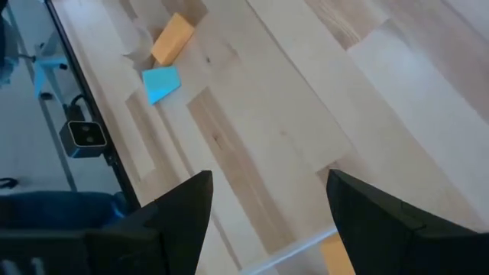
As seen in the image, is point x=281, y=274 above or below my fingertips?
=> below
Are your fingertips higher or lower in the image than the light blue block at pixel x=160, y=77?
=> lower
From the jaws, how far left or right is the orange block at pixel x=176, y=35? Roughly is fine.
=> left by 10 cm
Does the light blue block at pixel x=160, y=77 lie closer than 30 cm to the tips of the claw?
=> yes
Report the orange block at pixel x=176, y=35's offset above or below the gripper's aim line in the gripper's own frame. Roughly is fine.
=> up by 7 cm
